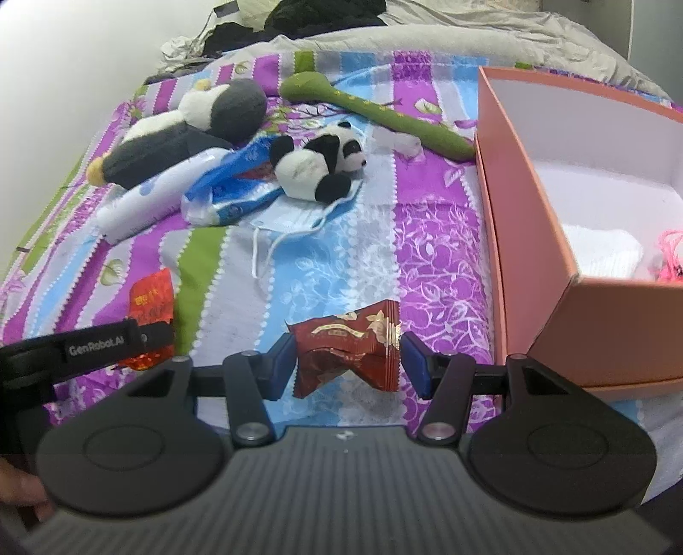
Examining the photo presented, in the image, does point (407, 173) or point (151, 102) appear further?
point (151, 102)

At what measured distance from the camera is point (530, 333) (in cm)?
12.3

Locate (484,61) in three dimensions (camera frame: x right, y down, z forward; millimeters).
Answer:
(281, -413, 507)

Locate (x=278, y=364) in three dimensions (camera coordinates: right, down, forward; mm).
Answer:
(-24, 35, 104)

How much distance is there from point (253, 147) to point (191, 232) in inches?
4.65

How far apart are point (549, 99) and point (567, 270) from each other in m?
0.310

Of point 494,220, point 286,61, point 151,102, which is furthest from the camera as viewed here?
point 151,102

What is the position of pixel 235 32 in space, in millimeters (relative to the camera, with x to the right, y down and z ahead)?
(-652, -1346, 1399)

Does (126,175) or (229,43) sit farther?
(229,43)

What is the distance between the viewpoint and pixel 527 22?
2.113 feet

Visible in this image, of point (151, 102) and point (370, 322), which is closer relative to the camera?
point (370, 322)

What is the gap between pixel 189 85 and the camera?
657 millimetres

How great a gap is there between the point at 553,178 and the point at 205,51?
188.3cm

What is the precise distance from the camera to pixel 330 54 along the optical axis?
0.581 meters

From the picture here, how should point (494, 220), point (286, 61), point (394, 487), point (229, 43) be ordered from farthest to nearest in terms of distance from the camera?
point (229, 43) → point (286, 61) → point (494, 220) → point (394, 487)

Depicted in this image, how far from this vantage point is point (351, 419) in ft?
0.605

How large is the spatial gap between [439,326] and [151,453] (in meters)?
0.198

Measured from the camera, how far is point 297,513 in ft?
0.119

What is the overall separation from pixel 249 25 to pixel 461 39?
1.616 metres

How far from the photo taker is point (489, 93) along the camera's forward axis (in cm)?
22.6

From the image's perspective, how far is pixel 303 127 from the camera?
1.581 feet

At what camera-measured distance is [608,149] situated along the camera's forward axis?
28.5cm

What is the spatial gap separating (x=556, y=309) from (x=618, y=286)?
26 mm
